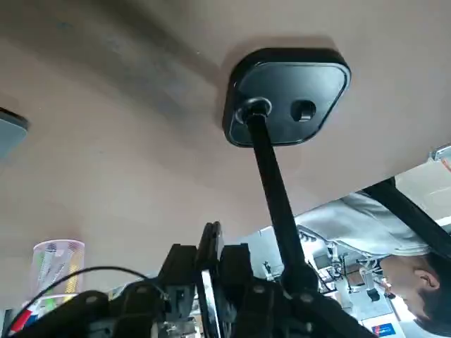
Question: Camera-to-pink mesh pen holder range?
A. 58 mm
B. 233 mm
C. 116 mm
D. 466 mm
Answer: D. 466 mm

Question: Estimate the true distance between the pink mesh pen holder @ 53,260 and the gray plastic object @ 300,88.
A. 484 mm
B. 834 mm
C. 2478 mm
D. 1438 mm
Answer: A. 484 mm

